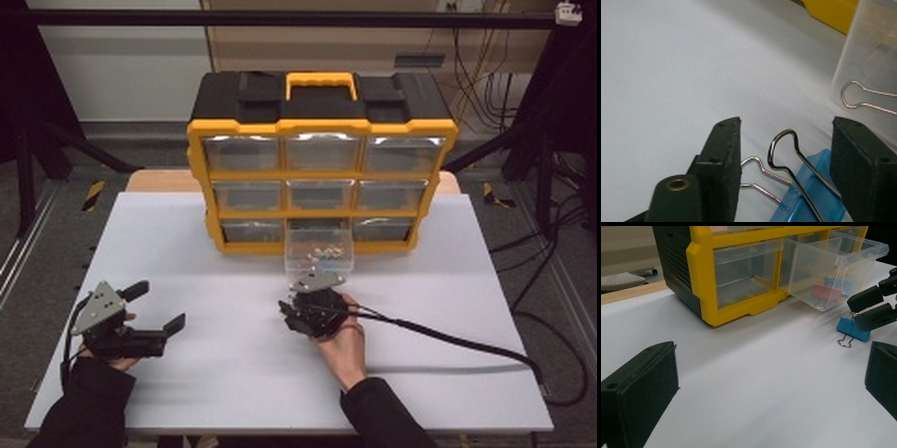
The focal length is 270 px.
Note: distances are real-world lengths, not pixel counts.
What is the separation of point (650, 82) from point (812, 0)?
128 mm

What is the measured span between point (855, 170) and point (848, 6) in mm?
142

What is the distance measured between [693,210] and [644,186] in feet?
0.276

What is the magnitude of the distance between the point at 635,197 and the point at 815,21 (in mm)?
169

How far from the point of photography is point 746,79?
174mm

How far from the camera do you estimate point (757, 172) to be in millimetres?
137

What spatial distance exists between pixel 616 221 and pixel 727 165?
8.2 centimetres

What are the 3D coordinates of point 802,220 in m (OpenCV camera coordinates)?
(0.022, 0.044, 0.107)

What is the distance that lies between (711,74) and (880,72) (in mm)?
101

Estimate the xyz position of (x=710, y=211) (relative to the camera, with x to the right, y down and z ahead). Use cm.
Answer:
(-1.0, 2.7, 7.3)

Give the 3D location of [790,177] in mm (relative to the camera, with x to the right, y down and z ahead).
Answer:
(21, 34, 135)

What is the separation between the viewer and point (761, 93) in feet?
0.548

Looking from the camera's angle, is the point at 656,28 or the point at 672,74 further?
the point at 656,28

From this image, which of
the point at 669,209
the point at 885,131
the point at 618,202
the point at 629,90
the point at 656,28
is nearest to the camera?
the point at 669,209

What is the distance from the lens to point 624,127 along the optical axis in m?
0.153

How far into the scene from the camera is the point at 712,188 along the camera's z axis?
0.072m

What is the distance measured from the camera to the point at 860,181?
0.073 metres

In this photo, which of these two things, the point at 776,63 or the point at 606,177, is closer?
the point at 606,177

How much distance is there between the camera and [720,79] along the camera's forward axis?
0.174m

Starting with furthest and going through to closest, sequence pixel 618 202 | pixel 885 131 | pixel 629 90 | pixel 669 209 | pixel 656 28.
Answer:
pixel 656 28
pixel 629 90
pixel 885 131
pixel 618 202
pixel 669 209

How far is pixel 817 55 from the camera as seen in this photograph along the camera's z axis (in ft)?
0.609

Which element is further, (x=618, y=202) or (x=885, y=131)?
(x=885, y=131)

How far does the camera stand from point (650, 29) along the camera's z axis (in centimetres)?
20.3
